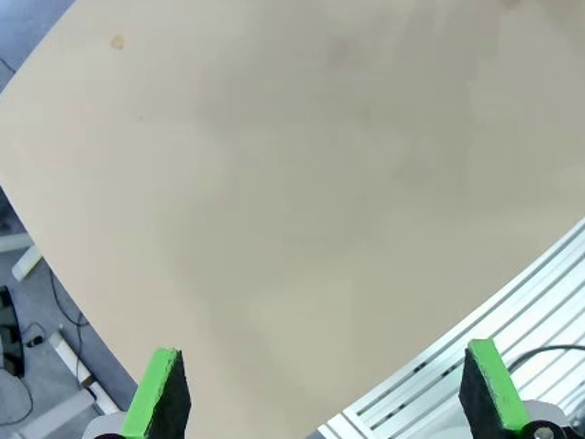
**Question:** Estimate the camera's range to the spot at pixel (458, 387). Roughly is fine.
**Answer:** Somewhere near 0.63 meters.

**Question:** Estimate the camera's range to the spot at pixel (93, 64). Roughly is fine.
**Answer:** Somewhere near 0.56 meters.

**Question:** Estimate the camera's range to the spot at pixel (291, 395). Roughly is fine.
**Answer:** Somewhere near 0.53 meters.

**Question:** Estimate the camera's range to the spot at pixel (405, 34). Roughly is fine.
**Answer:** Somewhere near 0.48 meters.

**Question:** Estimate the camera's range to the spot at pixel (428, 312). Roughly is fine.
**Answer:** Somewhere near 0.50 meters.

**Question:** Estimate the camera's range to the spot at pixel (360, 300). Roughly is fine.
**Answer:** Somewhere near 0.51 meters.

